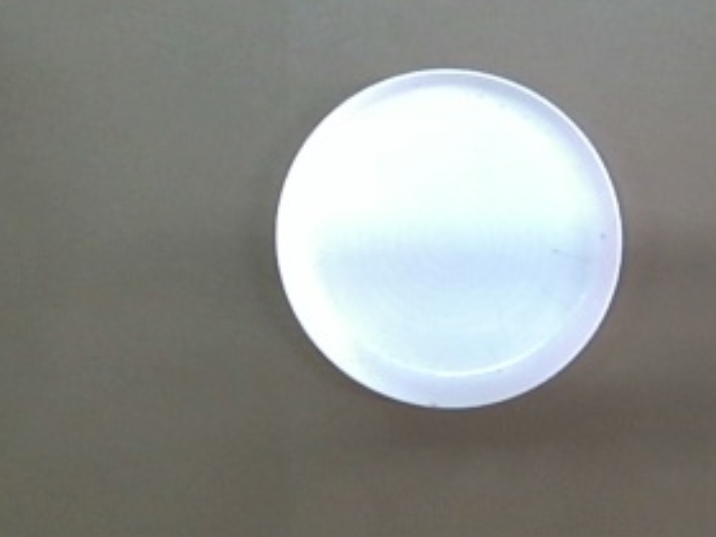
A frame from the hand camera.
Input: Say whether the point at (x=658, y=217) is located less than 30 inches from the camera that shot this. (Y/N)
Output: Y.
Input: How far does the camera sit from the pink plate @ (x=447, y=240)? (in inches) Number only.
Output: 21.5
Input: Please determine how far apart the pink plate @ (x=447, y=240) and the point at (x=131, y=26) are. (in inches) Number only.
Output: 7.9
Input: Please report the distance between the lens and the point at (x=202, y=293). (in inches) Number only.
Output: 22.7
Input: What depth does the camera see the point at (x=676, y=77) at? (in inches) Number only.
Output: 20.1
